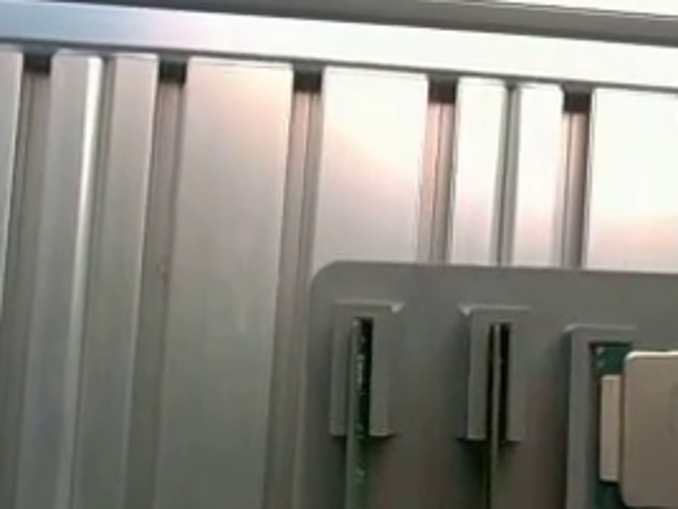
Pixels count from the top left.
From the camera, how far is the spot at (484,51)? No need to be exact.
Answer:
approximately 12 in
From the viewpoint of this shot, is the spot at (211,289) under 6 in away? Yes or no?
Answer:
no
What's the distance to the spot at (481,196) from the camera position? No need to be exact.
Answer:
approximately 12 in
